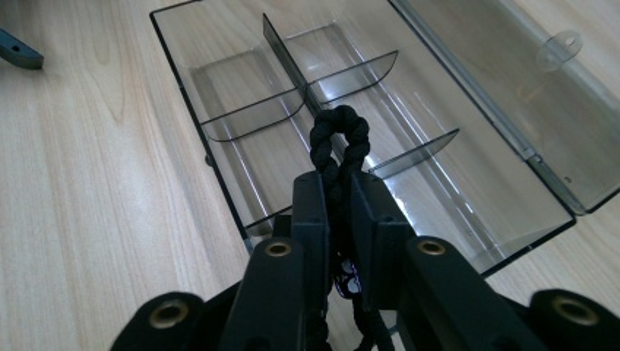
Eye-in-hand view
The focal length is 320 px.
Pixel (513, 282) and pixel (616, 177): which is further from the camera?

Pixel (616, 177)

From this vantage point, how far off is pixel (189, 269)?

6.3 inches

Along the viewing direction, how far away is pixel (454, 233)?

6.8 inches

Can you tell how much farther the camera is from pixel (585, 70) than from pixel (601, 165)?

1.2 inches

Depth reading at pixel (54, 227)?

6.5 inches

